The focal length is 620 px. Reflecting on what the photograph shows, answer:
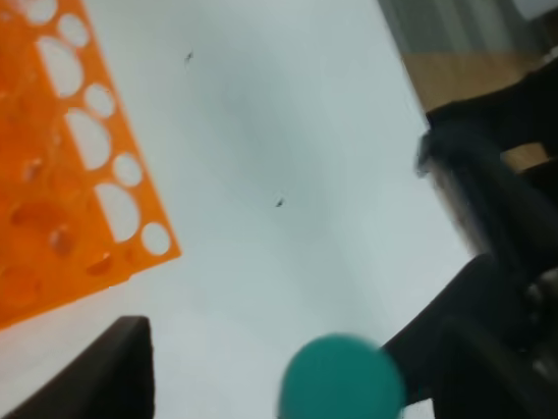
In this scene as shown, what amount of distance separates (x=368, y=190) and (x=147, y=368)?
455 mm

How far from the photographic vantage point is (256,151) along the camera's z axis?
45.6cm

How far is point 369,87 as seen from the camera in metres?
0.626

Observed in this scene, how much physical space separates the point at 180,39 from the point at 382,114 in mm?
262

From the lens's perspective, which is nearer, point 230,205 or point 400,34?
point 230,205

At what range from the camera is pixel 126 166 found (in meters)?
0.294

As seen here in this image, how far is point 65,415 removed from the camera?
0.280 feet

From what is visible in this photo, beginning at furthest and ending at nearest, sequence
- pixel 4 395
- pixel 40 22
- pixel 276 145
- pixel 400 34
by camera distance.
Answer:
pixel 400 34 > pixel 276 145 > pixel 40 22 > pixel 4 395

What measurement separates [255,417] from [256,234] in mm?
120

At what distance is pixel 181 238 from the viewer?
0.375 m

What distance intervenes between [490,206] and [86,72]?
199 millimetres

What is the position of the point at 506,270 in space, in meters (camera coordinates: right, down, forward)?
(0.069, 0.019, 0.189)

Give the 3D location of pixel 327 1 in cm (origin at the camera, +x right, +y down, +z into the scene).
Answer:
(4.8, -20.7, 61.8)

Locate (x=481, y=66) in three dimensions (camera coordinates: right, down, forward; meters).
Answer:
(0.991, -0.699, 3.054)

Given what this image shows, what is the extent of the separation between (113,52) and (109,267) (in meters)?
0.166

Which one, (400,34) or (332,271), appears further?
(400,34)

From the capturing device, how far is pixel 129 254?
0.917 feet

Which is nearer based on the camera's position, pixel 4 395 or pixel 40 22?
pixel 4 395

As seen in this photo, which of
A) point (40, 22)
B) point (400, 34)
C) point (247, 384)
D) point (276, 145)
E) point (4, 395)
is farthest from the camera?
point (400, 34)

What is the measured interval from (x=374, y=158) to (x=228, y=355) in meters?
0.280

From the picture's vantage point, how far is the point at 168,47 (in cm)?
42.2

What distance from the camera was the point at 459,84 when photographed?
276.0 centimetres

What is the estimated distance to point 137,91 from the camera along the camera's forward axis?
15.27 inches
